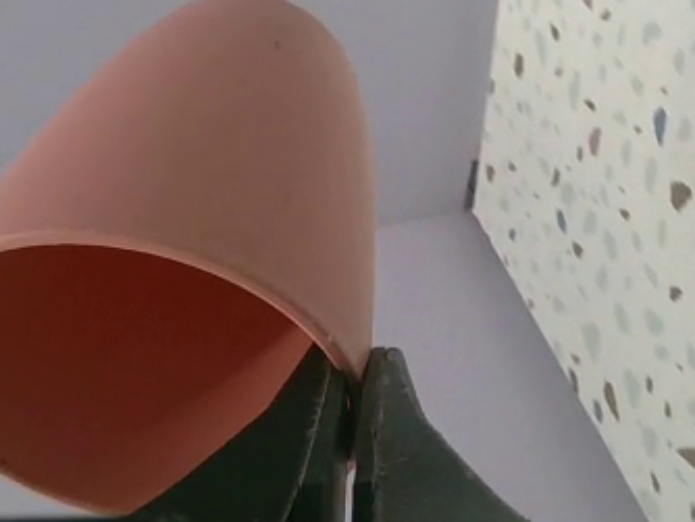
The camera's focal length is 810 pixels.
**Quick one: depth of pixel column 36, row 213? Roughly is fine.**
12 cm

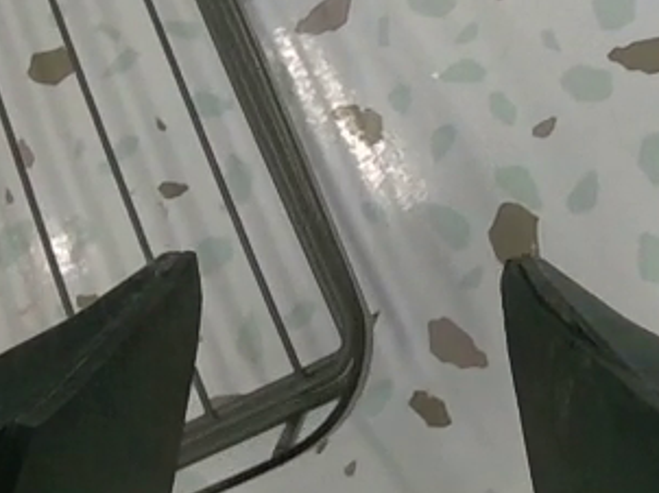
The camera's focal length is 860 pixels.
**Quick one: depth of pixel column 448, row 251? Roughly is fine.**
27 cm

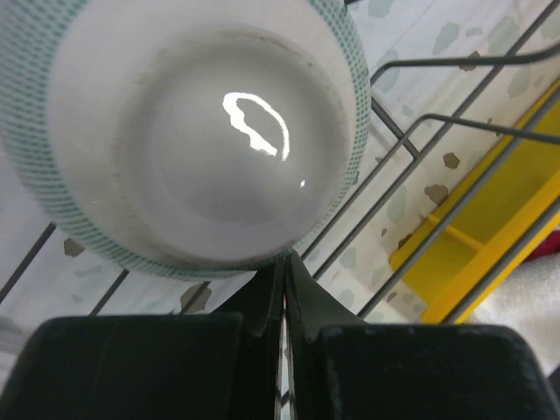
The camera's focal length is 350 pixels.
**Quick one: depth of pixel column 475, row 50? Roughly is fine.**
17 cm

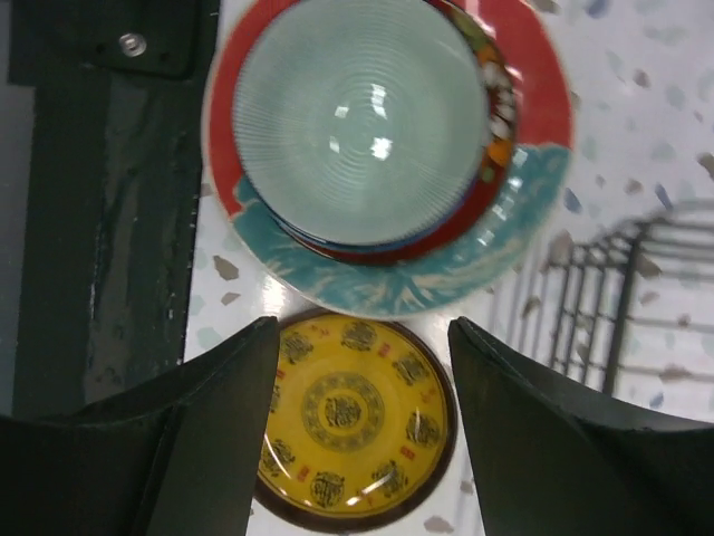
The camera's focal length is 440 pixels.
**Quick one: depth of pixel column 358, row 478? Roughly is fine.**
30 cm

